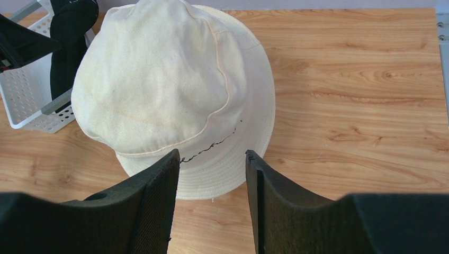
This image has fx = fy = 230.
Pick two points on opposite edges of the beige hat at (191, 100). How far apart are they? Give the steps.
Physical span ≈ 22.8 cm
Edge pixels: (87, 51), (269, 138)
Apparent span = √((269 − 87)² + (138 − 51)²) = 202 px
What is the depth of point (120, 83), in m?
0.178
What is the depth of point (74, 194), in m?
0.454
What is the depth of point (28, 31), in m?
0.341
